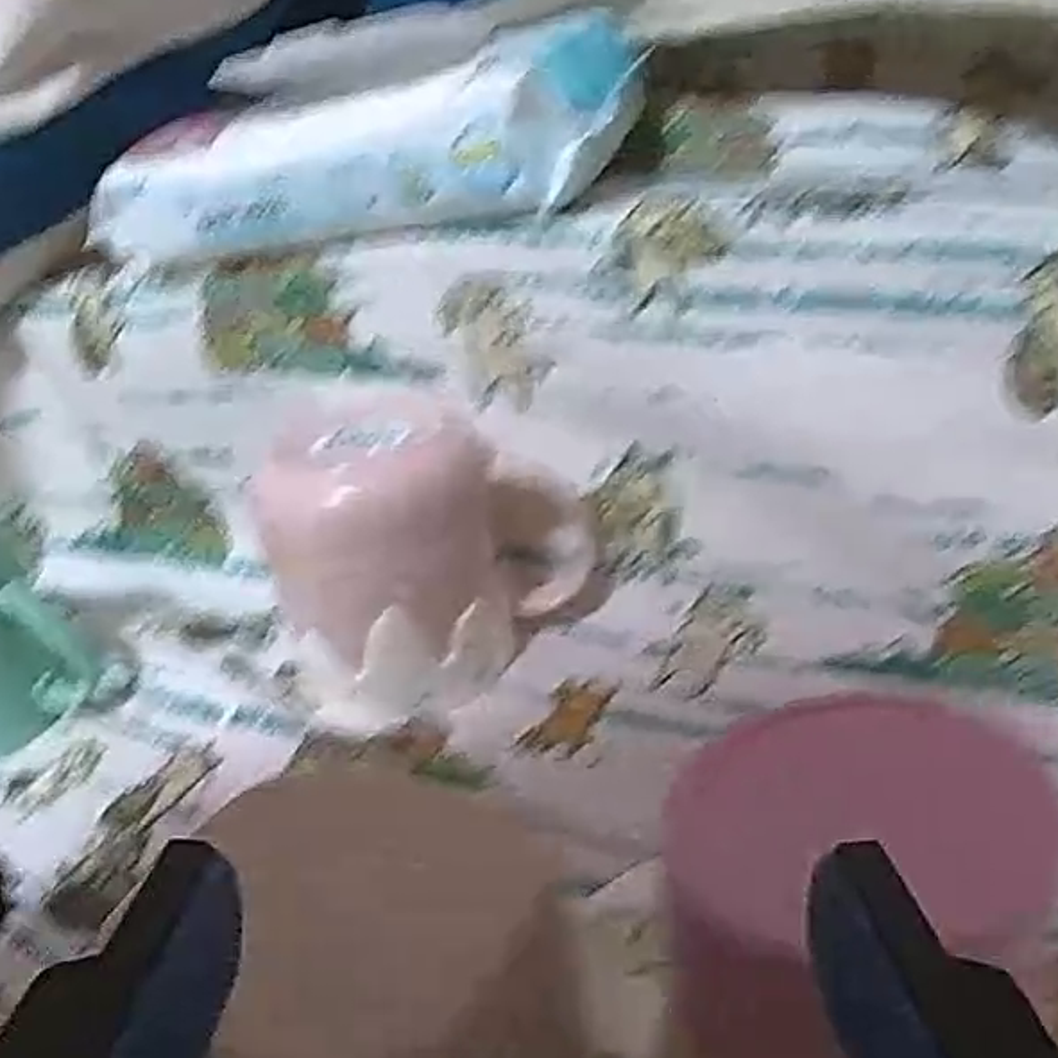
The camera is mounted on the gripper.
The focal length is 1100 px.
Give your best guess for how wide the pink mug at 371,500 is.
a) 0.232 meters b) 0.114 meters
b
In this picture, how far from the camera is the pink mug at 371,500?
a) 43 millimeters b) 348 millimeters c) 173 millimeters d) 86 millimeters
b
